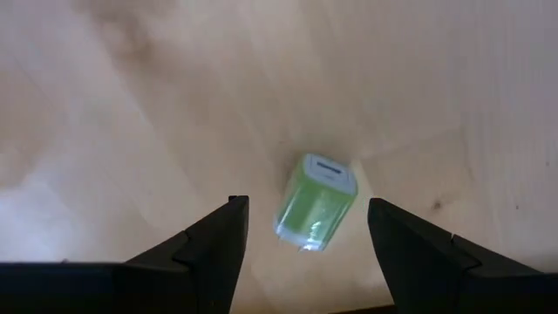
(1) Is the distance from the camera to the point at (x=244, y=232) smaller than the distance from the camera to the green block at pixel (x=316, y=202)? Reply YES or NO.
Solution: YES.
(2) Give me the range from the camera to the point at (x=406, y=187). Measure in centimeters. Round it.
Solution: 15cm.
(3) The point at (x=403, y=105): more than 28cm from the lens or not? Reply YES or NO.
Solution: NO.
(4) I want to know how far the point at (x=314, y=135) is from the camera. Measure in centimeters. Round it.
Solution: 14cm.
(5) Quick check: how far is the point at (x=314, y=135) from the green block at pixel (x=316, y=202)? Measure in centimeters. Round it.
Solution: 3cm.
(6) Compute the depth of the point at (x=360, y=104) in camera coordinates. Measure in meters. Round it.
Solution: 0.13m.
